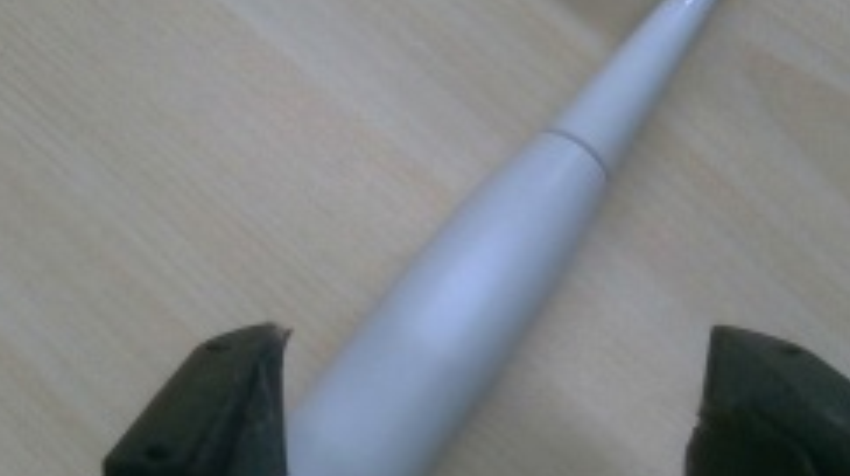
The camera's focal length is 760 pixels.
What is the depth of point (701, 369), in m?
0.147
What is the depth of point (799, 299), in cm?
14.9
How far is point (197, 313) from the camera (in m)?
0.152
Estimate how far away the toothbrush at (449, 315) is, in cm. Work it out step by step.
Actual span ≈ 2.4 cm
Edges: (400, 280), (505, 355)
Apparent span = sqrt((505 - 400)^2 + (355 - 280)^2) = 129 px
Distance from the camera = focal length * actual span / apparent span = 760 * 2.4 / 129 = 14.1 cm
